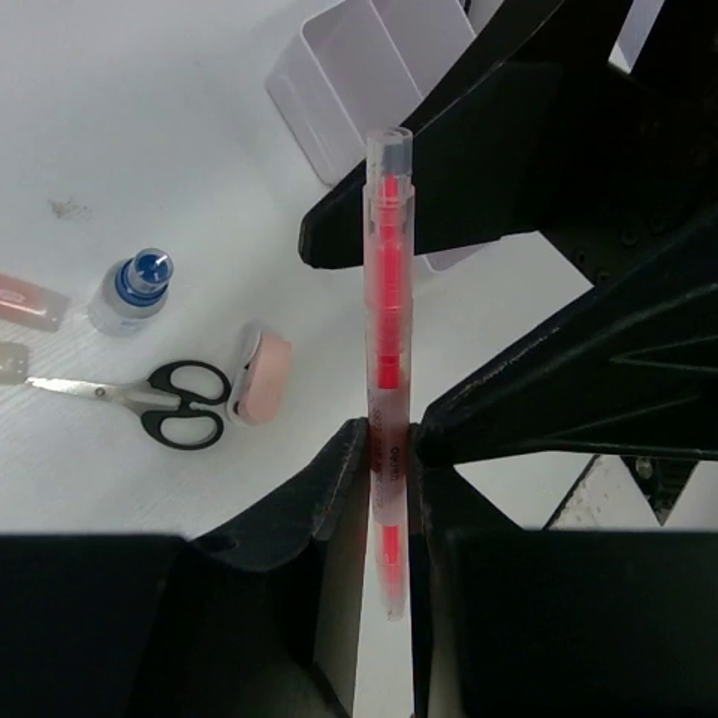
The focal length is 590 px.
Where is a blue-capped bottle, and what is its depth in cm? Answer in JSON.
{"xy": [133, 292], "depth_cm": 27.5}
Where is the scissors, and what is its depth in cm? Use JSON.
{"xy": [156, 400], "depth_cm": 37.2}
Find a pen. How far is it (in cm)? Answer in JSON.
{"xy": [389, 193], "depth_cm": 10.2}
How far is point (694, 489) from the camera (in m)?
0.69
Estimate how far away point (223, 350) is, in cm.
40.0
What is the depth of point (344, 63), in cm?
42.3
